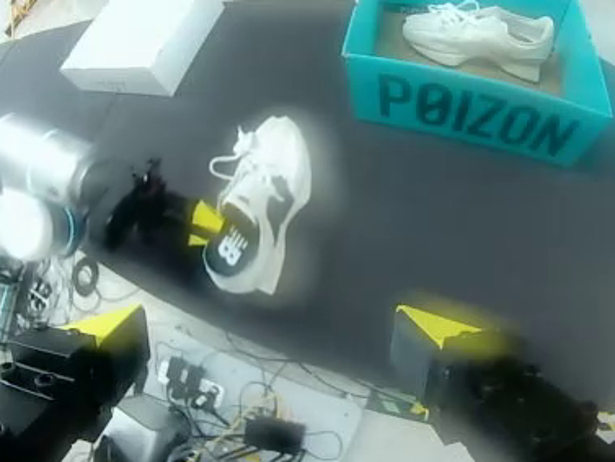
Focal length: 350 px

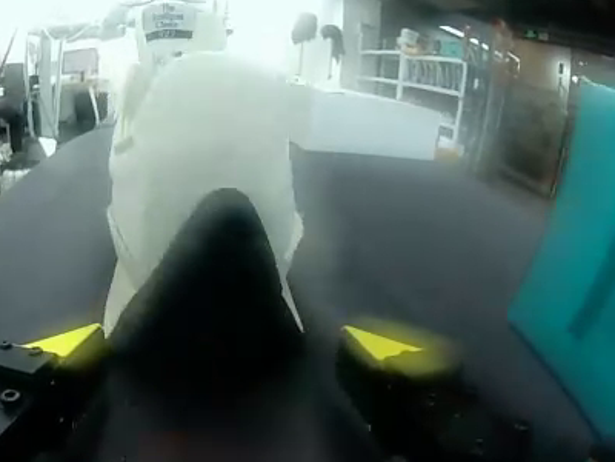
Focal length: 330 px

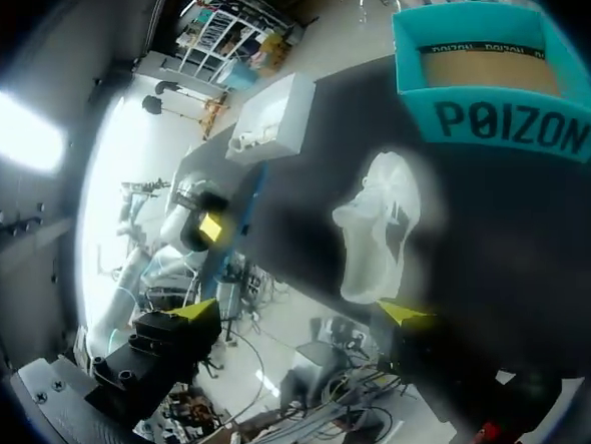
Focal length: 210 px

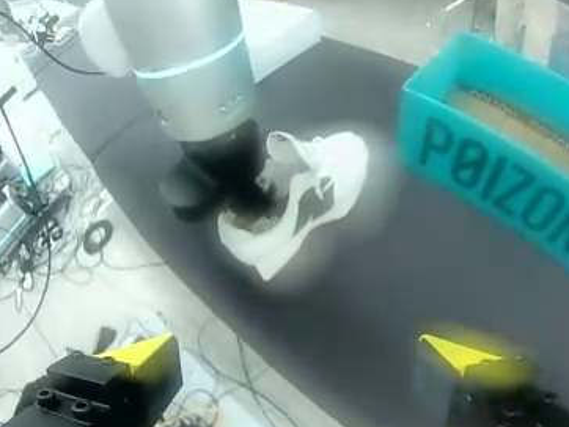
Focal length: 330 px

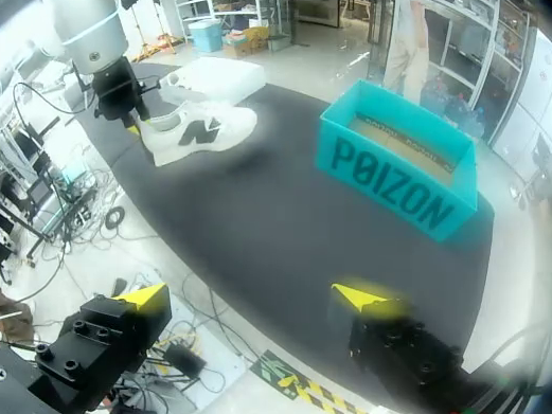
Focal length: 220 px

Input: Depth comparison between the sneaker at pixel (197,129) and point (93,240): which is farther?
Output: Point (93,240)
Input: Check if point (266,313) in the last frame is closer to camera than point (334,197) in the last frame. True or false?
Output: True
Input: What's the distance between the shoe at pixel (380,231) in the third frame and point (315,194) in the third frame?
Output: 28.0 centimetres
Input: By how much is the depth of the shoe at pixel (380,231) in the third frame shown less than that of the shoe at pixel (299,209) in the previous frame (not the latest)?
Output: 13.4 centimetres
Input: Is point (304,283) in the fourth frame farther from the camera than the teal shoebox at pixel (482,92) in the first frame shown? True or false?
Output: True
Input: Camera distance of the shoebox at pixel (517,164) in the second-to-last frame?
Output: 36.9 centimetres
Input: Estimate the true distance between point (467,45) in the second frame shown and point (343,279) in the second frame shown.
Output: 371.1 centimetres
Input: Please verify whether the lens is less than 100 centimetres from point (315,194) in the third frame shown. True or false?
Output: True
